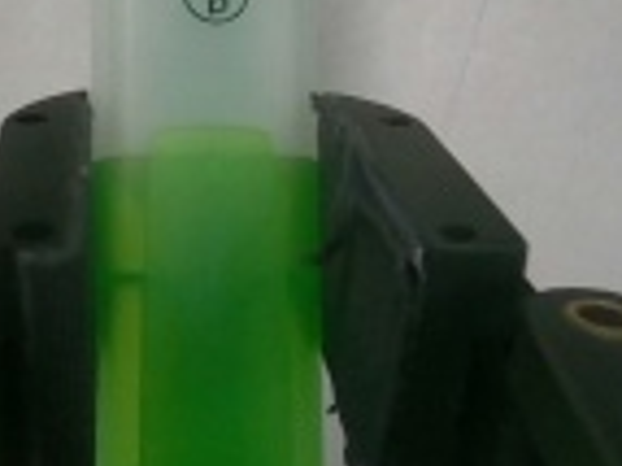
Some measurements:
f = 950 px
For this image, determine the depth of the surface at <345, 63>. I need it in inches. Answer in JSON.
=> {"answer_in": 6.7}
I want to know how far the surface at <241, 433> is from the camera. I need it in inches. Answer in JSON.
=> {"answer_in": 3.5}
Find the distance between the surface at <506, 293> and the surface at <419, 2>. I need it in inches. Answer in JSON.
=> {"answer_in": 4.1}
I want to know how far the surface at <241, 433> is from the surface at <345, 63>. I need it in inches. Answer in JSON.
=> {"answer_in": 3.8}
